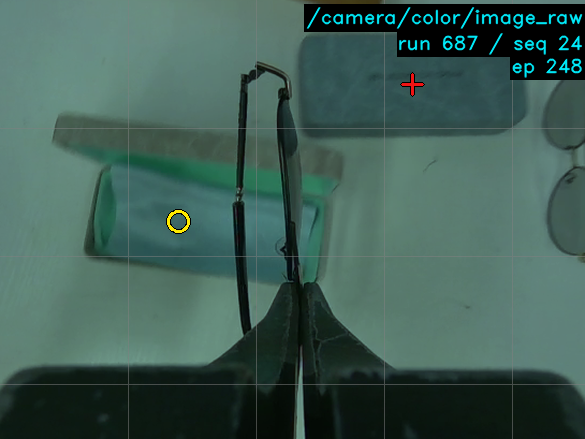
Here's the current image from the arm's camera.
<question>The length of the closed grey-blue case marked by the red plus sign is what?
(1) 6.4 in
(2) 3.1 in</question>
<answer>1</answer>
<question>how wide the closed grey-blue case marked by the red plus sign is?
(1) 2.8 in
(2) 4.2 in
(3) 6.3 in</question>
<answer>1</answer>
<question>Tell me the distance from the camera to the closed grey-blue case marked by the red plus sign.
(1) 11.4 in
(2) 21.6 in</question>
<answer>1</answer>
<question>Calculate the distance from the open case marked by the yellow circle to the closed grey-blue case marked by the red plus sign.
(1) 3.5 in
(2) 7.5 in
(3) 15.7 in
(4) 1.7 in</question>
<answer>2</answer>
